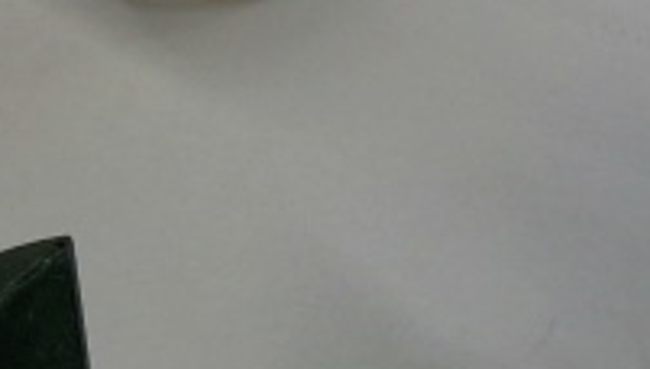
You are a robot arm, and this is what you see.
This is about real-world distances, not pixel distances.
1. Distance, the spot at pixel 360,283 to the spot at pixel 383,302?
0.3 inches.
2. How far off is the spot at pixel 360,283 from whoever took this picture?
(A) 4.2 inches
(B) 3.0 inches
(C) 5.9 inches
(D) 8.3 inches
C
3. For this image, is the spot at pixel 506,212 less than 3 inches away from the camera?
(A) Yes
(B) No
B
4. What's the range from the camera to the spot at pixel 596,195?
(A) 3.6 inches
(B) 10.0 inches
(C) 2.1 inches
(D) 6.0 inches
D
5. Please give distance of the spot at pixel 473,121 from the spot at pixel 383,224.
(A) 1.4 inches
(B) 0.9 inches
A
